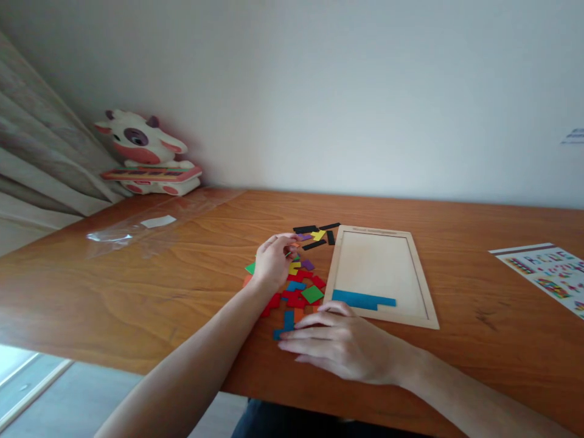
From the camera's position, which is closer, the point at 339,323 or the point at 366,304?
the point at 339,323

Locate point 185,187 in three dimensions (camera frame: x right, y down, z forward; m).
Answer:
(-0.363, -0.144, 0.707)

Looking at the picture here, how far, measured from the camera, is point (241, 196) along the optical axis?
69.8cm

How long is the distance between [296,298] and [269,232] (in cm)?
22.7

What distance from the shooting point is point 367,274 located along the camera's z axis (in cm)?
35.1

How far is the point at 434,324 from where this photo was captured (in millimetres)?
262

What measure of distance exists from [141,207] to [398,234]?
2.635 feet

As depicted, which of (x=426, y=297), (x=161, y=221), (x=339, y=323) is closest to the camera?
(x=339, y=323)

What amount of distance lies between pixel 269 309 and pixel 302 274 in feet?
0.32

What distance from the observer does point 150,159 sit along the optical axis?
663 millimetres

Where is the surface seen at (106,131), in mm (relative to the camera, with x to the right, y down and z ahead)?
(-559, -358, 655)

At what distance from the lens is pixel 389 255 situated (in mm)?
389

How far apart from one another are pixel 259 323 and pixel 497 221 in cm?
66.2

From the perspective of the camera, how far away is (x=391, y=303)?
11.75 inches

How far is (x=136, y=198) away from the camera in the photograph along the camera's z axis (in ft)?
2.53

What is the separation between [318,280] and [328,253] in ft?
0.28

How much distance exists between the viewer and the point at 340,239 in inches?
17.52

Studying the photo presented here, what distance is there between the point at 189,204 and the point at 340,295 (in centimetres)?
60.2

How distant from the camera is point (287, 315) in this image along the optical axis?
0.30 meters

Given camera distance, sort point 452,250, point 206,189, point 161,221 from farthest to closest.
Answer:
point 206,189 → point 161,221 → point 452,250

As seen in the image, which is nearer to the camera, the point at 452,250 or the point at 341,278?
the point at 341,278

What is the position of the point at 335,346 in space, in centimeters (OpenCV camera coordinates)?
(5.1, 19.6, 21.3)
